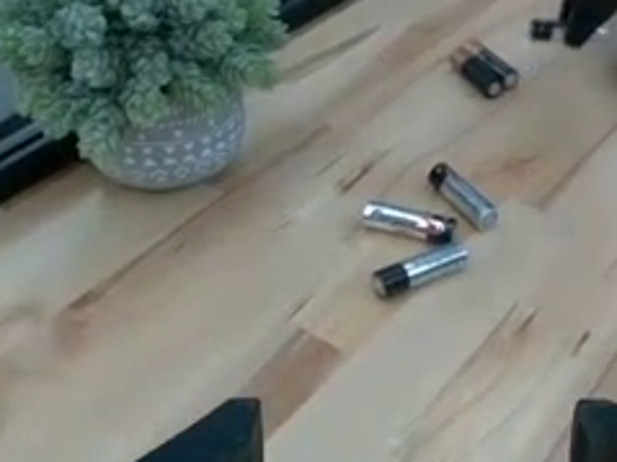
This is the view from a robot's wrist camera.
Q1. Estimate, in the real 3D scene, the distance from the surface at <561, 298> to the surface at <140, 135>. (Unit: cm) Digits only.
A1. 23.1

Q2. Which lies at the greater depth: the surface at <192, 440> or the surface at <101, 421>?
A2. surface at <101, 421>

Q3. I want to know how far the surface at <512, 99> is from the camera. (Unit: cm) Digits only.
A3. 56.0

